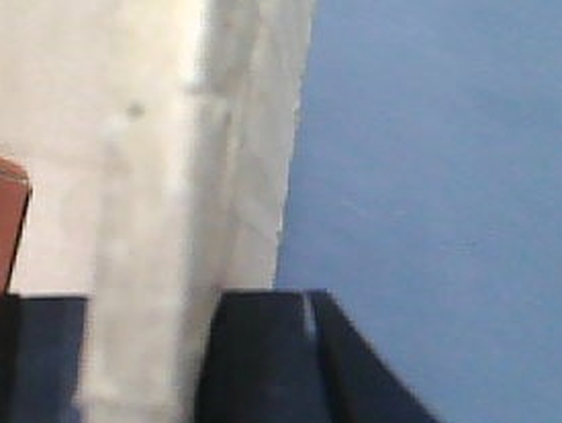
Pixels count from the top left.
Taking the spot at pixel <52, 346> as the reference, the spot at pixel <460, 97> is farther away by 57.3 cm.
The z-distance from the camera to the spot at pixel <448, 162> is 64.4 cm.
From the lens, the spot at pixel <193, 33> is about 7.9 cm away.
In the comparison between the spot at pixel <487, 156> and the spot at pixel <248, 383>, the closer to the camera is the spot at pixel <248, 383>.
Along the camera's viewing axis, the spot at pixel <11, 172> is 25.9 cm out.
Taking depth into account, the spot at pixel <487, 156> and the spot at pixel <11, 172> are 44.2 cm apart.
